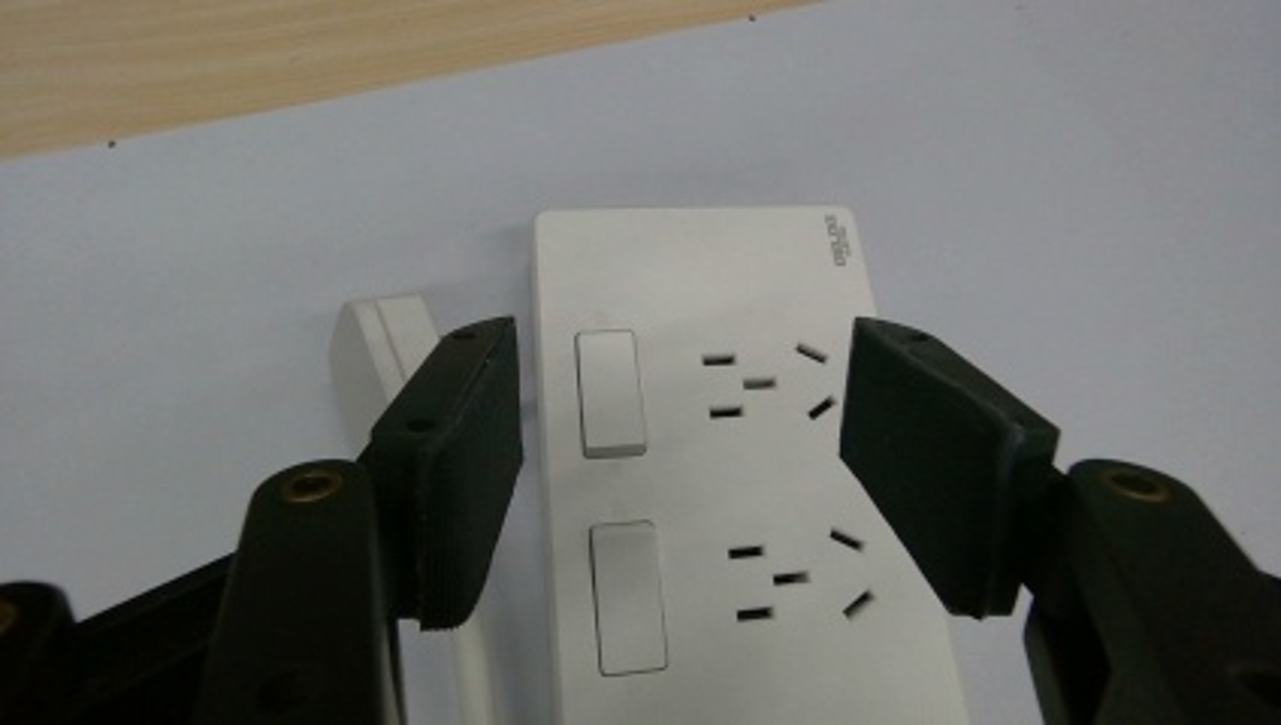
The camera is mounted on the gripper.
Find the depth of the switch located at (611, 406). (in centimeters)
14.8 cm
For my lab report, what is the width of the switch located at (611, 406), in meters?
0.013 m
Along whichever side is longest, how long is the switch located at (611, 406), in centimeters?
2.9 cm
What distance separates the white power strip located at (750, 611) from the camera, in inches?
5.4 in
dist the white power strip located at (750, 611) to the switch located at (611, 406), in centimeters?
5.3 cm
